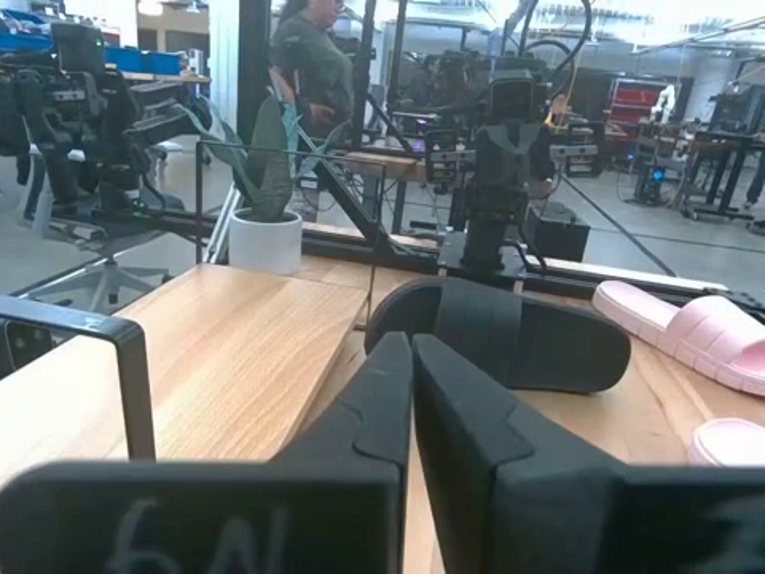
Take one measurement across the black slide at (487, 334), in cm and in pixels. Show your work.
True size: about 23.2 cm
Edges: (377, 307), (625, 368)
Apparent size = sqrt((625 - 377)^2 + (368 - 307)^2) = 255 px
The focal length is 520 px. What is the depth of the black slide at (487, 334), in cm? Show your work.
Depth = focal length * true size / apparent size = 520 * 23.2 / 255 = 47.3 cm
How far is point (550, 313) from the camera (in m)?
0.445
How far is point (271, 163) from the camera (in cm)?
64.6
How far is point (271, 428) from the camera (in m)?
0.318
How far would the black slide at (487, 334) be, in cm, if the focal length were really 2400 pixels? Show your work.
Depth = focal length * true size / apparent size = 2400 * 23.2 / 255 = 218.4 cm
